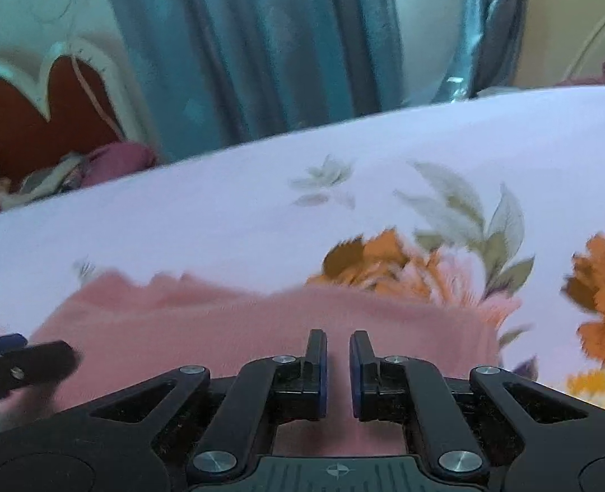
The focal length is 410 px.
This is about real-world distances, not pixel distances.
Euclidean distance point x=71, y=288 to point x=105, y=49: 127 cm
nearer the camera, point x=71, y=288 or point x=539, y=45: point x=71, y=288
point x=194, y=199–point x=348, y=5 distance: 87 cm
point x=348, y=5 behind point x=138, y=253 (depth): 64 cm
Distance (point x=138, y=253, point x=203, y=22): 102 cm
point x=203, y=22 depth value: 110 cm
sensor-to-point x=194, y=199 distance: 38 cm
